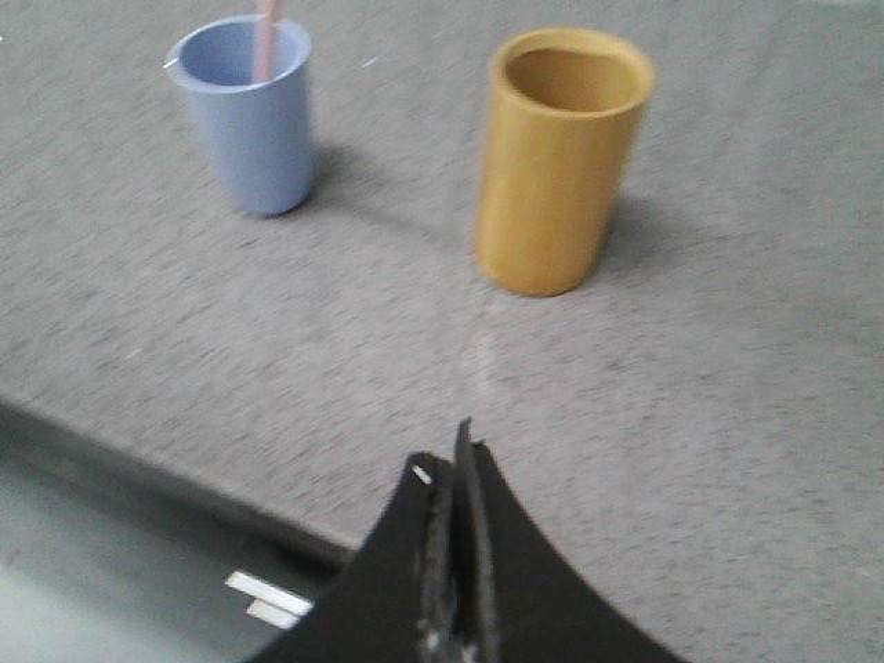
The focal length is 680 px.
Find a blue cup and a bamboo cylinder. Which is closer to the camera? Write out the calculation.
Blue cup: at (249, 123), depth ≈ 39.6 cm
Bamboo cylinder: at (558, 166), depth ≈ 34.4 cm
Comparison: 34.4 < 39.6
Closer: bamboo cylinder
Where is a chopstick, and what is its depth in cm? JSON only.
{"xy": [265, 29], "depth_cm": 35.3}
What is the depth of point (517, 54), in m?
0.367
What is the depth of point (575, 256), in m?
0.403
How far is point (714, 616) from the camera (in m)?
0.308
